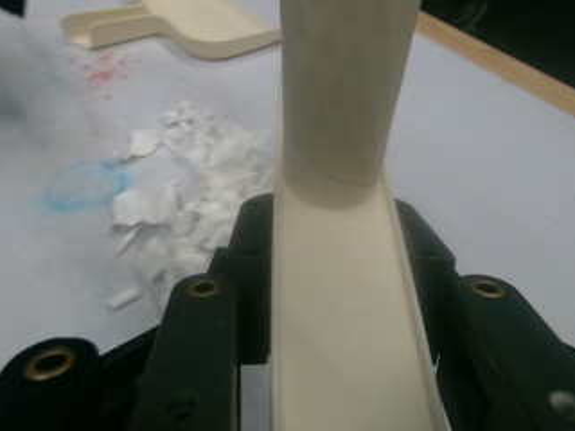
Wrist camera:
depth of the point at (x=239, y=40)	35.7 centimeters.
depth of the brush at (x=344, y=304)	7.5 centimeters.
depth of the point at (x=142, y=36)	37.4 centimeters.
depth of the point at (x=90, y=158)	26.9 centimeters.
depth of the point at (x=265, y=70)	36.0 centimeters.
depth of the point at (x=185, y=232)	23.2 centimeters.
